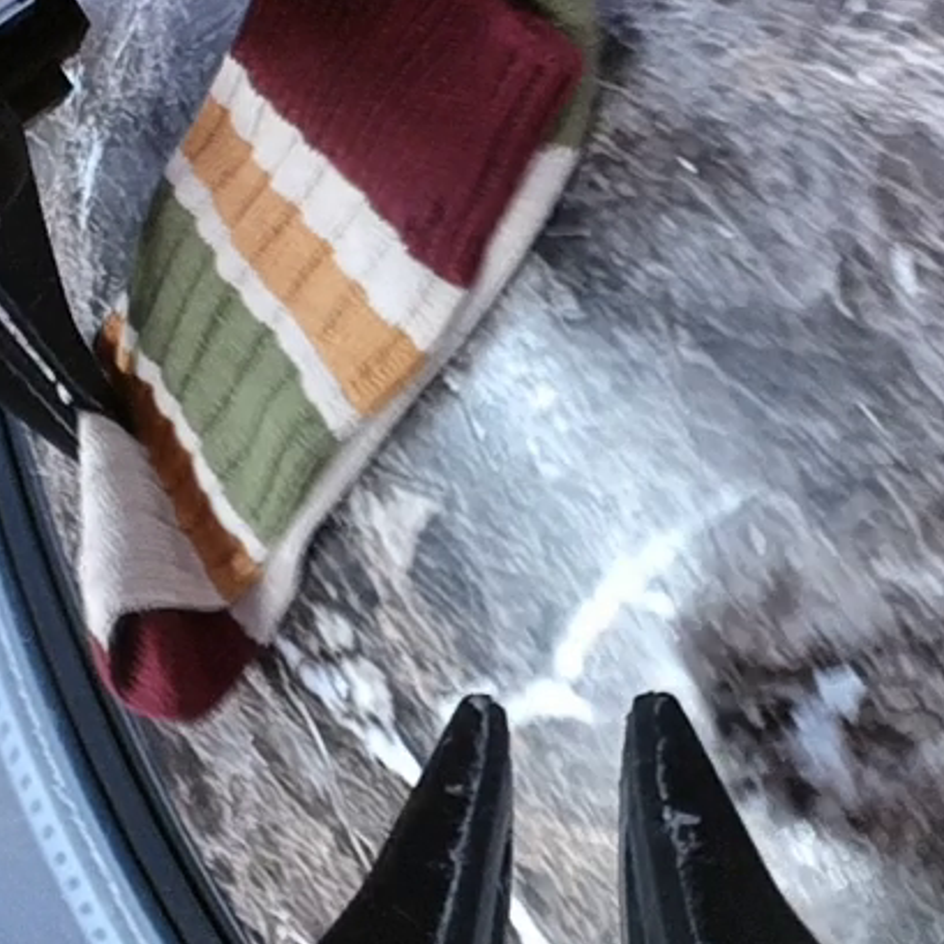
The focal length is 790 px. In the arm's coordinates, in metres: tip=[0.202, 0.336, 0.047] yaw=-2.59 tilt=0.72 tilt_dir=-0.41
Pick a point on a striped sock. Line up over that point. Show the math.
Striped sock: pixel (368, 171)
Spot straight below the gripper: (682, 653)
Gap right in the image ≈ -0.050 m
Gap up in the image ≈ 0.075 m
Image right, in the arm's axes = (cos(yaw), sin(yaw)) = (cos(-2.59), sin(-2.59)) = (-0.852, -0.524)
Image up, in the arm's axes = (-sin(yaw), cos(yaw)) = (0.524, -0.852)
Move = gap right · image right + gap up · image up = -0.050 · (-0.852, -0.524) + 0.075 · (0.524, -0.852) = (0.082, -0.038) m
Target = tip + move = (0.202, 0.336) + (0.082, -0.038) = (0.284, 0.298) m
Length of the move = √(0.082² + (-0.038)²) = 0.090 m
Lined up to begin with (within 0.02 m)? 0.090 ≥ 0.02, so no
